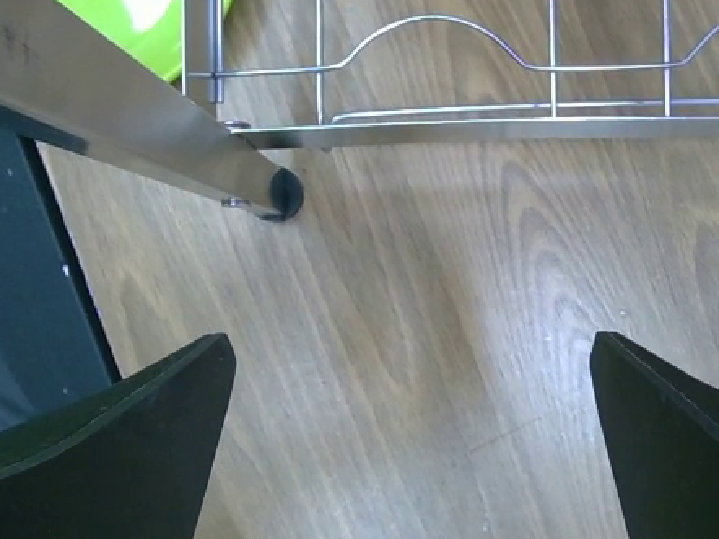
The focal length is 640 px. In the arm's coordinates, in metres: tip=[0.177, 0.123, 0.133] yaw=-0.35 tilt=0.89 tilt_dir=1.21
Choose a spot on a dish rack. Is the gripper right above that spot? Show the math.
Dish rack: at (710, 122)
Where the gripper would land: (415, 318)
Error right in the picture ≈ 0.097 m
Error up in the picture ≈ 0.065 m
Picture right, in the arm's axes = (cos(yaw), sin(yaw)) = (cos(-0.35), sin(-0.35)) = (0.939, -0.343)
Picture up, in the arm's axes = (-sin(yaw), cos(yaw)) = (0.343, 0.939)
Move = error right × picture right + error up × picture up = 0.097 × (0.939, -0.343) + 0.065 × (0.343, 0.939) = (0.113, 0.028) m
Goal = tip + move = (0.177, 0.123) + (0.113, 0.028) = (0.290, 0.151) m
Distance to move = √(0.113² + 0.028²) = 0.116 m
Lined up (within 0.02 m)? 0.116 ≥ 0.02, so no
